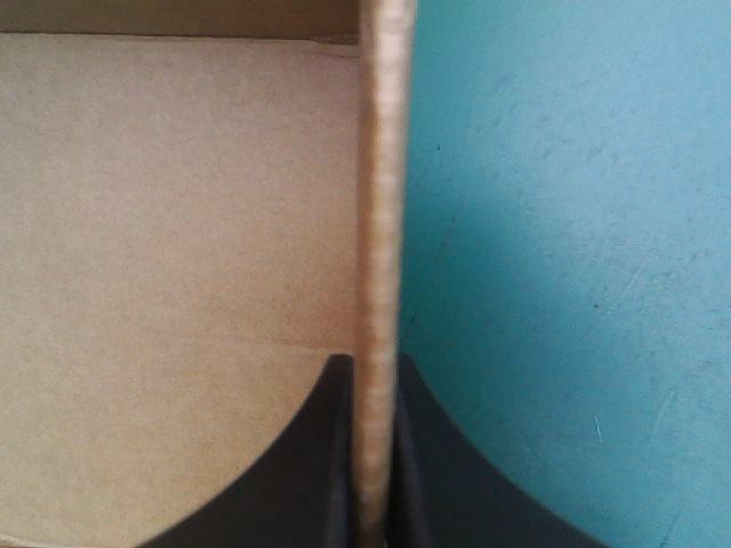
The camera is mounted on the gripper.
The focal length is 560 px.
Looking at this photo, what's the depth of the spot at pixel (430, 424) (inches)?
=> 3.6 inches
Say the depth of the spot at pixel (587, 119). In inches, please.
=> 10.9 inches
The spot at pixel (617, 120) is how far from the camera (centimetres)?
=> 27.2 centimetres
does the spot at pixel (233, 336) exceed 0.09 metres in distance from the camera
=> yes
